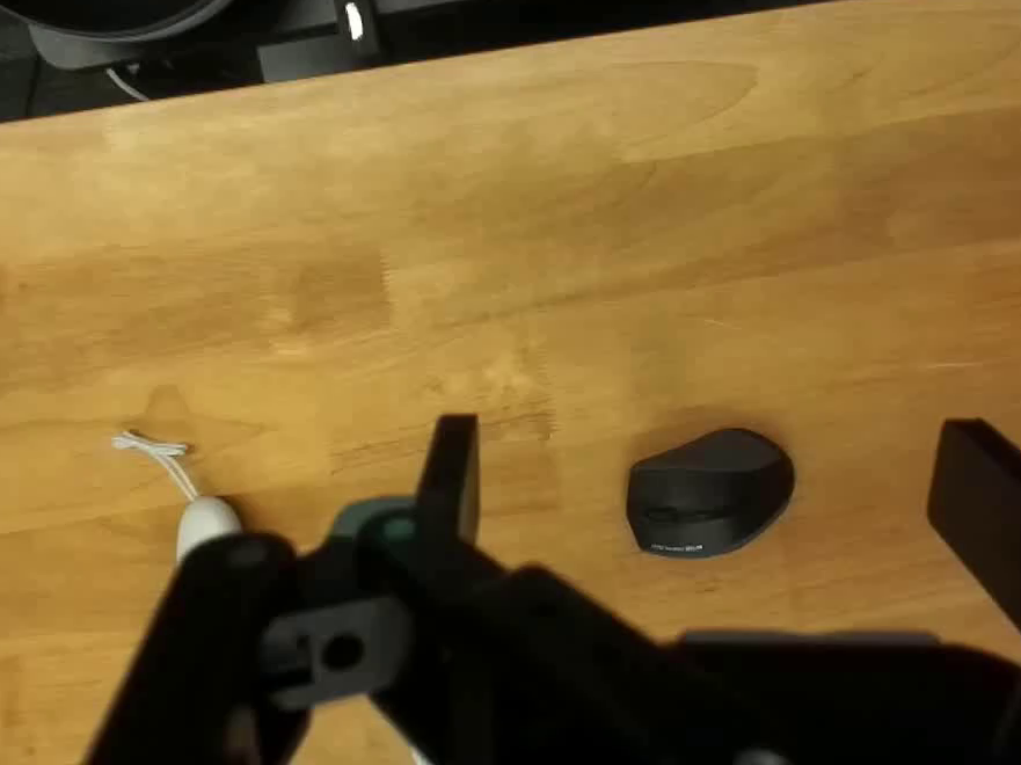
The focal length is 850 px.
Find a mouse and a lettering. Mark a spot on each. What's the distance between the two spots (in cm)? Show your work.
Mouse: pixel (712, 490), depth ≈ 48.9 cm
Lettering: pixel (677, 548), depth ≈ 49.8 cm
Difference in the image plane ≈ 4.0 cm
Depth difference = 49.8 - 48.9 = 0.9 cm
Straight-line distance = √(difference in the image plane² + depth difference²) = √(4.0² + 0.9²) = 4.1 cm
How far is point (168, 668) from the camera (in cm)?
8.8
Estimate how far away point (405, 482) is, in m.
0.513
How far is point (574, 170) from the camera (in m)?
0.491
